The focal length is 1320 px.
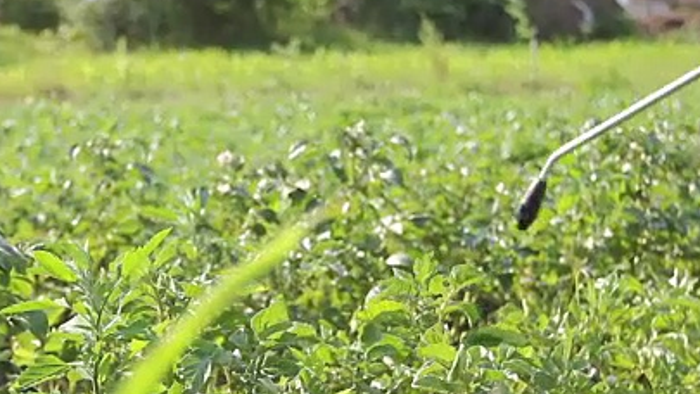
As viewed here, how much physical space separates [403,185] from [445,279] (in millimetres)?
1370

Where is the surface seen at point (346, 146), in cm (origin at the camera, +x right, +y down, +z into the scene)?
(-1, -13, 348)

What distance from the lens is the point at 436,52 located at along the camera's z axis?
19.9m

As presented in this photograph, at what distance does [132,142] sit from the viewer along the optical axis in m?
6.43

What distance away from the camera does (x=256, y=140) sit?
7.79 metres

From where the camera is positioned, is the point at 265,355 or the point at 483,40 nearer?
the point at 265,355

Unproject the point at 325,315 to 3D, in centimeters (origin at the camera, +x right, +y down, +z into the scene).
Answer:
(-5, 27, 299)

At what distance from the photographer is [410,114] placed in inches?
429

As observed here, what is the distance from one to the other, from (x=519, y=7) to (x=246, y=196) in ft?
69.0

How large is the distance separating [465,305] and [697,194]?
2.09m

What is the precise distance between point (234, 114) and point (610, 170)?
723 centimetres

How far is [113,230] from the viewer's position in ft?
11.9

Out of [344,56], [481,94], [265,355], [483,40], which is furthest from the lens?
[483,40]

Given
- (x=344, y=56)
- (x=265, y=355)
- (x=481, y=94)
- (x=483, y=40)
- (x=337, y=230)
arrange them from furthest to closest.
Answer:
1. (x=483, y=40)
2. (x=344, y=56)
3. (x=481, y=94)
4. (x=337, y=230)
5. (x=265, y=355)

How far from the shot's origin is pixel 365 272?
10.5 feet

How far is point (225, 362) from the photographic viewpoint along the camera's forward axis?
1.68 m

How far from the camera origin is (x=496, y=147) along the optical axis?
568 centimetres

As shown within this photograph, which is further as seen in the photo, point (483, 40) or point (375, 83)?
point (483, 40)

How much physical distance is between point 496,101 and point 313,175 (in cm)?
971

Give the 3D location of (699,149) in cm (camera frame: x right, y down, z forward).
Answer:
(114, -15, 437)

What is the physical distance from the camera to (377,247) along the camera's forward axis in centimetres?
327

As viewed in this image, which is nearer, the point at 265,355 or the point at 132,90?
the point at 265,355

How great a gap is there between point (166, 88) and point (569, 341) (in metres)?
15.9
